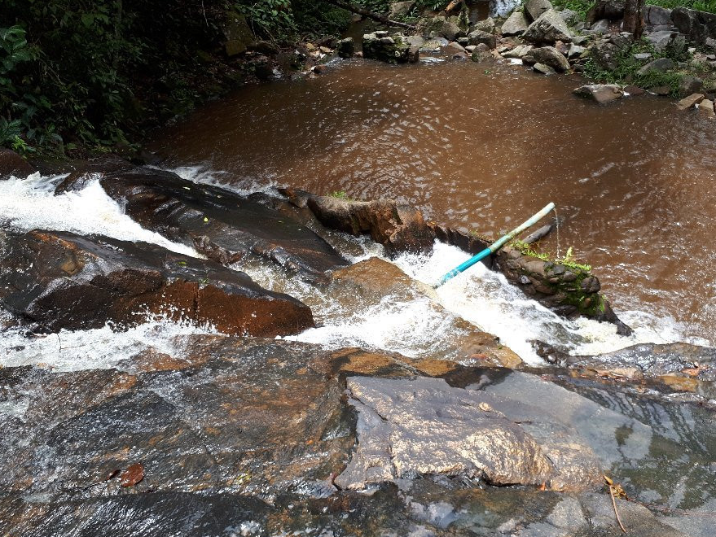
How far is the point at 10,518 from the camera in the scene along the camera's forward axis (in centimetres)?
200

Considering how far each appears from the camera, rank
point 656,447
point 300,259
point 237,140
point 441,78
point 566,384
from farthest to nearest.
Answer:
1. point 441,78
2. point 237,140
3. point 300,259
4. point 566,384
5. point 656,447

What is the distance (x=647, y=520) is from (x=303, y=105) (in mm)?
9166

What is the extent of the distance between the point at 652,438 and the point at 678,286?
320cm

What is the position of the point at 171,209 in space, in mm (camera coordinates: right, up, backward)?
(-1994, 631, -5331)

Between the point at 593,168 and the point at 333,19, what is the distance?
1065cm

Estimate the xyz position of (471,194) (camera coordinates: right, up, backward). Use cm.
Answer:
(155, 102, -688)

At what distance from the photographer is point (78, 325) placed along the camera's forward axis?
10.9ft

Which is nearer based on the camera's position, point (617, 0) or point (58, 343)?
point (58, 343)

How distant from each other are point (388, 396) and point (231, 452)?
80cm

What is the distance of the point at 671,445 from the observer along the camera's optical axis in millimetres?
2576

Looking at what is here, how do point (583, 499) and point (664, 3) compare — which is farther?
point (664, 3)

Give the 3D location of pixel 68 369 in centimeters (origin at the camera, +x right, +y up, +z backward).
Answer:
(-172, -60, -295)

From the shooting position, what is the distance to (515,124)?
8565mm

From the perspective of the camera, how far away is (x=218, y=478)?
2.15 metres

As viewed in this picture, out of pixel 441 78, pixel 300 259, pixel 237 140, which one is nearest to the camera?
pixel 300 259

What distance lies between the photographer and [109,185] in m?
5.41

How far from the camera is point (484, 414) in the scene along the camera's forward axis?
2531 millimetres

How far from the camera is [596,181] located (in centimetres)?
691

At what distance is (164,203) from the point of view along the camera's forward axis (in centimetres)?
538

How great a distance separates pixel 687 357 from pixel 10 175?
21.6 ft

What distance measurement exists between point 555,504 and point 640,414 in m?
1.08

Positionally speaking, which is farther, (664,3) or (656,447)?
(664,3)
